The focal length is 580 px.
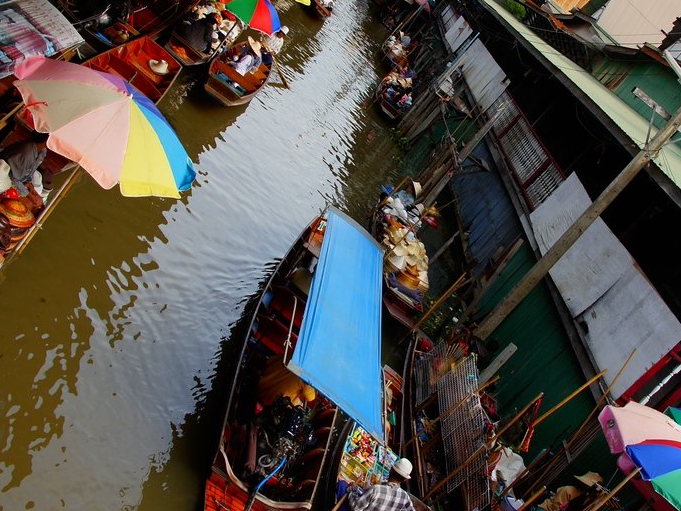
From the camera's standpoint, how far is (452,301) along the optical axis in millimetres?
15694

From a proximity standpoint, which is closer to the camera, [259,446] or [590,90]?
[259,446]

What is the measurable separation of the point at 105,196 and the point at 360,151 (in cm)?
1051

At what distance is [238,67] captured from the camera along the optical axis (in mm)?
15181

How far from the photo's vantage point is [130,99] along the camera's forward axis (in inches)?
306

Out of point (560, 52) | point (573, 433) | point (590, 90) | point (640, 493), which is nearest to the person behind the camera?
point (640, 493)

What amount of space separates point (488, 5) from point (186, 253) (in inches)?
832

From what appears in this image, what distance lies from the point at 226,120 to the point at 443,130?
11.4 m

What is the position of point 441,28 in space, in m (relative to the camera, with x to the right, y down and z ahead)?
(6.12, -13.62, 34.84)

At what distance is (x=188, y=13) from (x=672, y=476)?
44.2ft

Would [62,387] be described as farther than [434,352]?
No

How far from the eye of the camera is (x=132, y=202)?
10828 millimetres

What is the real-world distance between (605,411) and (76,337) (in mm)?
7346

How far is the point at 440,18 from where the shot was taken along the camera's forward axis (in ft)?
118

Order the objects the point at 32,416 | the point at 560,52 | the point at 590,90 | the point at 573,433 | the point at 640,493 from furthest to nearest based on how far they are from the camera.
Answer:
the point at 560,52
the point at 590,90
the point at 573,433
the point at 640,493
the point at 32,416

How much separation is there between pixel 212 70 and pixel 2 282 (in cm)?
828

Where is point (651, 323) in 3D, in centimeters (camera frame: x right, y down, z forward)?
(562, 123, 999)

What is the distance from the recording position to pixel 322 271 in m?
9.51

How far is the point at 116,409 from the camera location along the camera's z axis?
25.5ft

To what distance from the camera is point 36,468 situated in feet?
21.7

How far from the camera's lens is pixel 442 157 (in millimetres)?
19265

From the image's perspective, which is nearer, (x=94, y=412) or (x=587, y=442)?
(x=94, y=412)

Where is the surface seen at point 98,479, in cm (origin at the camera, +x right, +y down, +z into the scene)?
(-274, 256, 690)
